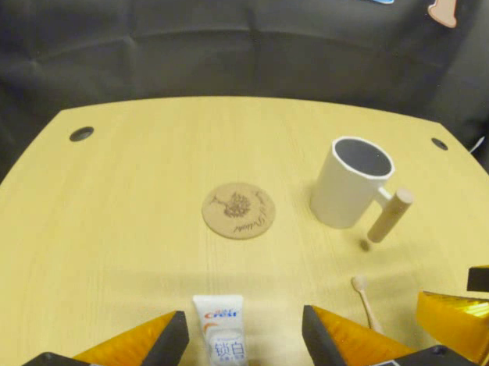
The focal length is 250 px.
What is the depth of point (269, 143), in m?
0.406
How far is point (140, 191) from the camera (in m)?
0.312
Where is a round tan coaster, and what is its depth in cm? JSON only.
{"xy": [237, 209], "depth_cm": 30.5}
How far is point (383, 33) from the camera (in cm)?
43.1
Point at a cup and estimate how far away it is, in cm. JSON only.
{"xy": [351, 196], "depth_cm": 25.7}
